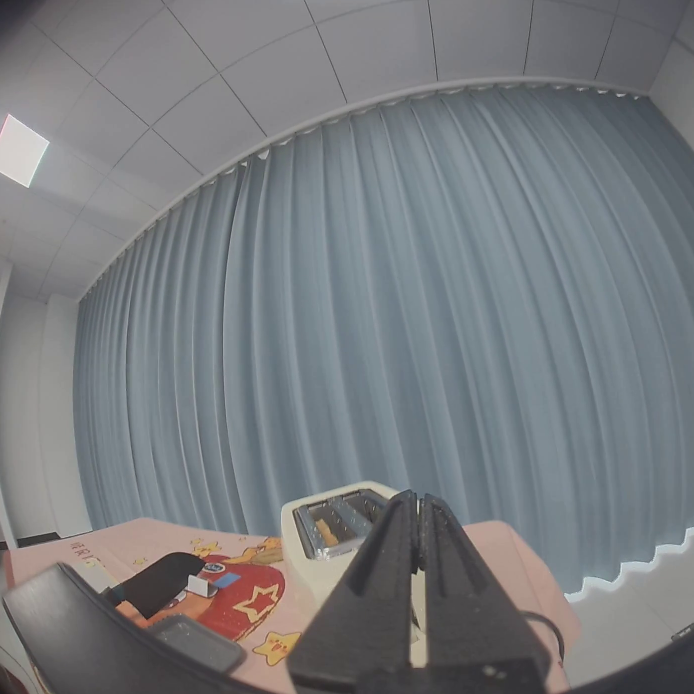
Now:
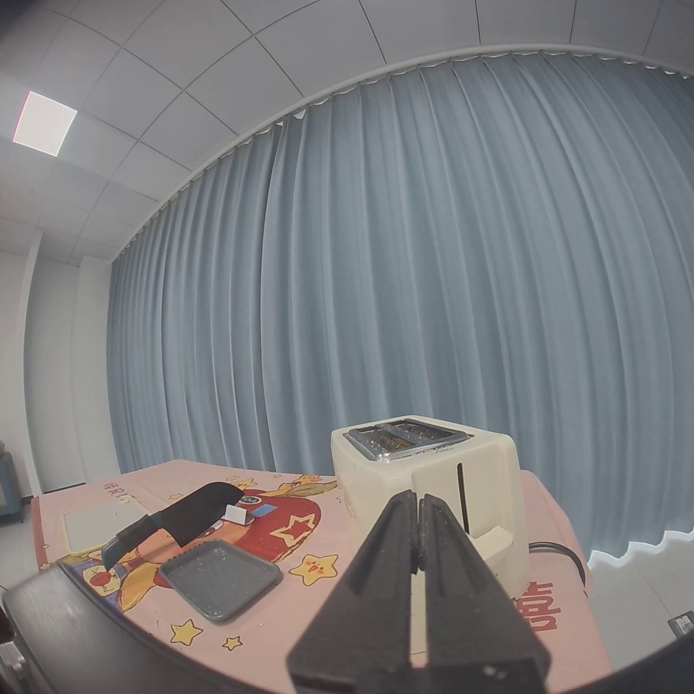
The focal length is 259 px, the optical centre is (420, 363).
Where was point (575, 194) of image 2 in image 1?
[532, 225]
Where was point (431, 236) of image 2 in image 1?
[392, 277]
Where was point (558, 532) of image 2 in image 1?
[532, 592]
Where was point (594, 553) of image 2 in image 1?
[587, 580]
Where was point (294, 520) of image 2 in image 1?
[257, 591]
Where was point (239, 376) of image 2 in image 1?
[204, 426]
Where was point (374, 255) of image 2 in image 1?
[335, 298]
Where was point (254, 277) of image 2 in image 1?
[216, 322]
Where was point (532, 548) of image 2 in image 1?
hidden
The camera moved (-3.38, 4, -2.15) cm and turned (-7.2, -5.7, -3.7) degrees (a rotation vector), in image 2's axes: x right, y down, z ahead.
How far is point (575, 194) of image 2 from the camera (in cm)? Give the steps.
In image 1: (532, 225)
Lens distortion: too large to triangulate
Estimated depth ≈ 88.9 cm
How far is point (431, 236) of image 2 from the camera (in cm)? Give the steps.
In image 1: (392, 277)
Lens distortion: too large to triangulate
Estimated depth ≈ 105.2 cm
